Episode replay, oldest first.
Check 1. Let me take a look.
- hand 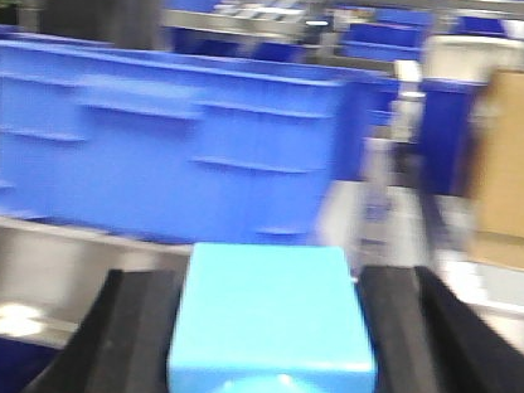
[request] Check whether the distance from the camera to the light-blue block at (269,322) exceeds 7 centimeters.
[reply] yep
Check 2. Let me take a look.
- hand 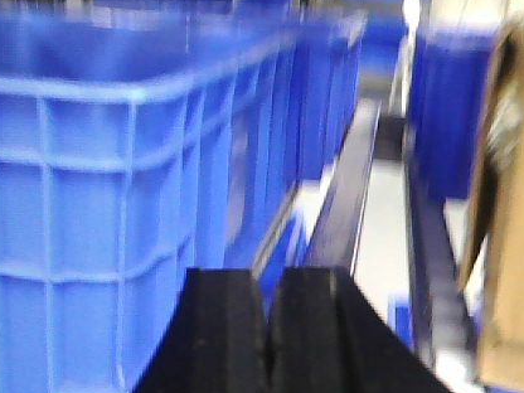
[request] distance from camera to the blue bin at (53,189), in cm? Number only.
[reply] 23.2
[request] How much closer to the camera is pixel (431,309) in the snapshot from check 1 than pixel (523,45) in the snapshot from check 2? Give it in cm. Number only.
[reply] 19.5
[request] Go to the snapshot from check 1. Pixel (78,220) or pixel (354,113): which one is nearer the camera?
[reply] pixel (78,220)
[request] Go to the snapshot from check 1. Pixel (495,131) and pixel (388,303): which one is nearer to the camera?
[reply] pixel (388,303)
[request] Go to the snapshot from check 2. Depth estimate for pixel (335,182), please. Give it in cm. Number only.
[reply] 61.1
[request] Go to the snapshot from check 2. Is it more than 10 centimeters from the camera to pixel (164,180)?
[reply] yep
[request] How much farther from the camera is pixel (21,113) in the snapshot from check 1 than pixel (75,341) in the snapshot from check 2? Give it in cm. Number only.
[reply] 32.3
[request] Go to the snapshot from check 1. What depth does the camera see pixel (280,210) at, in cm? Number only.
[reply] 55.1
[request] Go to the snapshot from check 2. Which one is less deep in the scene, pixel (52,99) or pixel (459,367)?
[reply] pixel (52,99)
